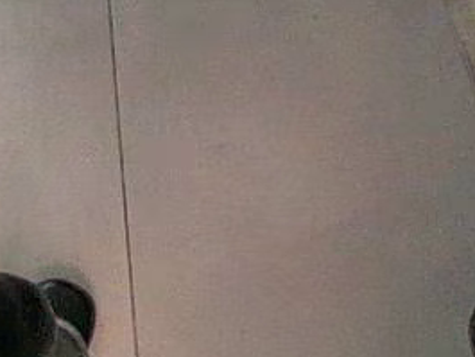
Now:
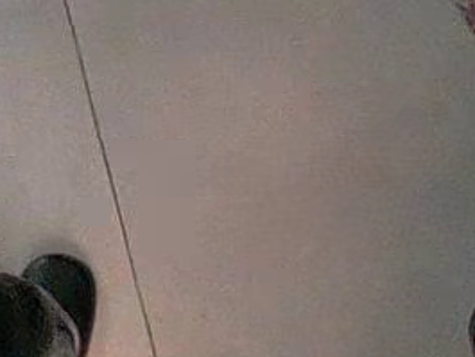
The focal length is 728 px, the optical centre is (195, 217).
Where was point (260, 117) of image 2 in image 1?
[279, 181]
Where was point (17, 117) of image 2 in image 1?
[46, 142]
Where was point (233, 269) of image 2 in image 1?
[229, 323]
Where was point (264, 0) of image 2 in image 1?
[300, 71]
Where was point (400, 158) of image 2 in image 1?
[405, 242]
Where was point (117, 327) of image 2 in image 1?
out of view
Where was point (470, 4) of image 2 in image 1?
out of view
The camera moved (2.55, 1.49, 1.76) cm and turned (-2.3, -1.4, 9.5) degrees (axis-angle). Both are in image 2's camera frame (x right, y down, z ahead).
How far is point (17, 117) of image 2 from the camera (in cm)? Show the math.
In image 1: (46, 142)
Lens distortion: small
Without the rotation = (46, 142) rotated by (2.3, 1.4, -9.5) degrees = (51, 137)
Parallax in x = 51 - 17 = 34 px
Pixels from centre = 51 - 195 = -144 px
Depth = (focal length * move right - pixels from centre * move ahead) / parallax = (728 * 2.55 - (-144) * 1.76) / 34 = (1856.4 - (-253.44)) / 34 = 2109.84 / 34 = 62.1 cm
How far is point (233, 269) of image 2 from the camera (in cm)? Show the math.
In image 1: (229, 323)
Lens distortion: small
Without the rotation = (229, 323) rotated by (2.3, 1.4, -9.5) degrees = (261, 285)
Parallax in x = 261 - 233 = 28 px
Pixels from centre = 261 - 195 = 66 px
Depth = (focal length * move right - pixels from centre * move ahead) / parallax = (728 * 2.55 - 66 * 1.76) / 28 = (1856.4 - 116.16) / 28 = 1740.24 / 28 = 62.2 cm
